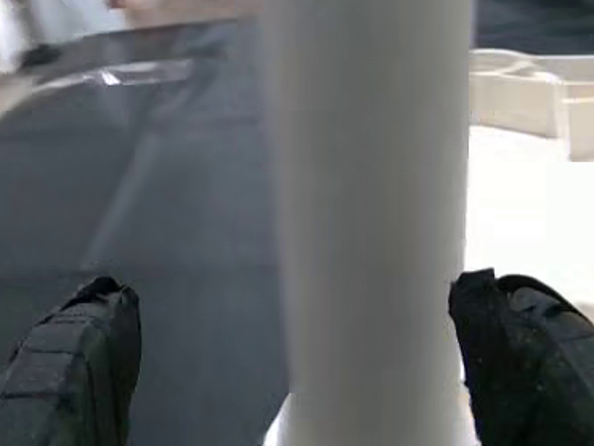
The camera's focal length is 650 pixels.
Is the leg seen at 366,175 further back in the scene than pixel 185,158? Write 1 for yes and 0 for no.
0

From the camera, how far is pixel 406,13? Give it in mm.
Estimated at 99 mm.

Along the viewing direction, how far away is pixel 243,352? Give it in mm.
Roughly 226 mm from the viewpoint.

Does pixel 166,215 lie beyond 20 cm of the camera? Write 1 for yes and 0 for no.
1

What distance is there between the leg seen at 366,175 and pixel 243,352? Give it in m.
Straight line: 0.131 m.

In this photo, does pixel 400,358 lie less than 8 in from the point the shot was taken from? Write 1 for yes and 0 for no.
1

